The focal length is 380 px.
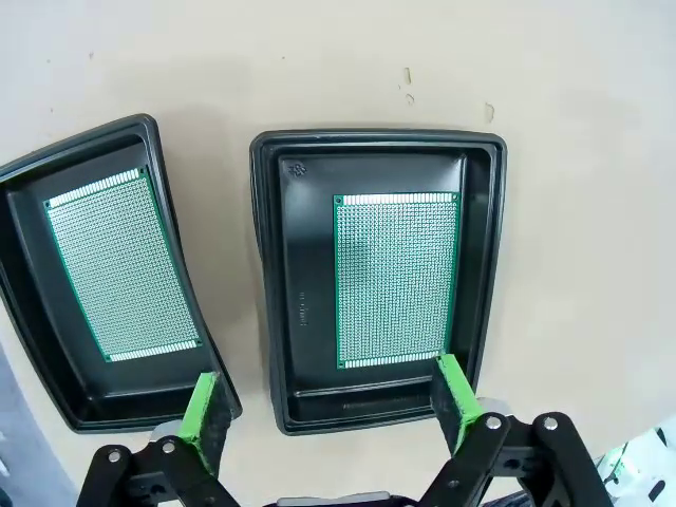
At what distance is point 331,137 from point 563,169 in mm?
172

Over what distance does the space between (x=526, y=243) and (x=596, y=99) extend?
125 millimetres

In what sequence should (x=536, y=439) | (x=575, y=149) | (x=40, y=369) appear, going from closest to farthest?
(x=536, y=439)
(x=40, y=369)
(x=575, y=149)

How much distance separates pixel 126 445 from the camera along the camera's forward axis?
250 mm

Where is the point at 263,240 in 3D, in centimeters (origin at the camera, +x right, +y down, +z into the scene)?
(-3.9, -0.9, 19.9)

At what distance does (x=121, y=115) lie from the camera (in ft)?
0.596

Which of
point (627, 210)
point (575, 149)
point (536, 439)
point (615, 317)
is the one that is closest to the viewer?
point (536, 439)

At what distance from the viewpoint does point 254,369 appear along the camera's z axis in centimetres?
24.4

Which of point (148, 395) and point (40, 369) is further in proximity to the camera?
point (148, 395)

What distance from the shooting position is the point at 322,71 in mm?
193

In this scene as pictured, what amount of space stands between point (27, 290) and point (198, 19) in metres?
0.200

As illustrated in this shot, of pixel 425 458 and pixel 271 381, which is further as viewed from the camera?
pixel 425 458

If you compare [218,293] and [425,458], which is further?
[425,458]

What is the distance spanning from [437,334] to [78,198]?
0.826ft

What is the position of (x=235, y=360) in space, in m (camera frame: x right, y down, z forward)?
(-0.067, 0.068, 0.240)

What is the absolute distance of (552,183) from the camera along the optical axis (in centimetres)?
23.6

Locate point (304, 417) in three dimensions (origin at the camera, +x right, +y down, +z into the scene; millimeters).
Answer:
(-21, 107, 241)

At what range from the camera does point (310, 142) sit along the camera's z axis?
0.594 ft

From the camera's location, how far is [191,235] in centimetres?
21.1

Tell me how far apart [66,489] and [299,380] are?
29.5cm

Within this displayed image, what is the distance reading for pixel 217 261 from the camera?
0.218 metres

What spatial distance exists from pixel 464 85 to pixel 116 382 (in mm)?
306

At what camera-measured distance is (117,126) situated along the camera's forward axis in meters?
0.157
